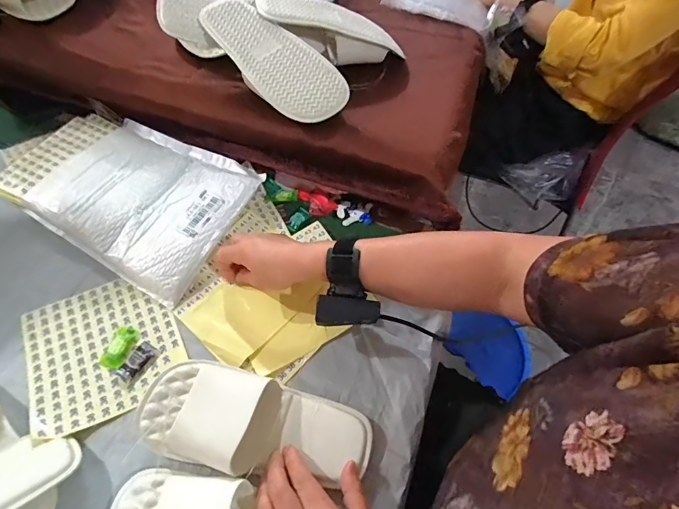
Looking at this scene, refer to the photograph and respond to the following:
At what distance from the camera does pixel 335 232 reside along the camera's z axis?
0.572 metres

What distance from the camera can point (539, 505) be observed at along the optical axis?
25.6 cm

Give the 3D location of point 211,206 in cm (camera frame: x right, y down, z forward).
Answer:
(-17.1, -6.4, 53.3)

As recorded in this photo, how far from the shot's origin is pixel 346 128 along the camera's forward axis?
54.4cm

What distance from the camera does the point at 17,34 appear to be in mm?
629

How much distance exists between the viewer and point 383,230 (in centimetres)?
58.6

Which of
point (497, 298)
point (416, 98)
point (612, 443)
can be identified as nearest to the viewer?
point (612, 443)

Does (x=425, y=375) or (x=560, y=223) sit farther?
(x=560, y=223)

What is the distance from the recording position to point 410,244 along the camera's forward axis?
0.417 meters

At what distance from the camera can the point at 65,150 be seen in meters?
0.593

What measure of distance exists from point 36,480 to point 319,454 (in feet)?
0.840

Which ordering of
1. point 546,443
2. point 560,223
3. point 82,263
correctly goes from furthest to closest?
point 560,223, point 82,263, point 546,443

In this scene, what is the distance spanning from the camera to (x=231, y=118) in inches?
22.56

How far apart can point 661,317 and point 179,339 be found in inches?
17.91

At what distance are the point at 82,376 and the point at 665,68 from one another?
107.9 centimetres

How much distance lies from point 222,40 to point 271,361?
0.422 m

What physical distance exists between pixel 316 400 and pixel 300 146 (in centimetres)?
33.2

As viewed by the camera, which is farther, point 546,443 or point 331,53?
point 331,53

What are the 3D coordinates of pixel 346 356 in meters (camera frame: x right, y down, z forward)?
(0.009, 0.120, 0.473)

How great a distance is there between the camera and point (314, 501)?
0.347m

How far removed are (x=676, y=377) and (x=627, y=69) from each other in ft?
2.569

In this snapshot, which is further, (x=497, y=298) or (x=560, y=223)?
(x=560, y=223)

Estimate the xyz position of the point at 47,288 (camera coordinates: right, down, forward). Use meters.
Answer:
(-0.361, 0.042, 0.496)
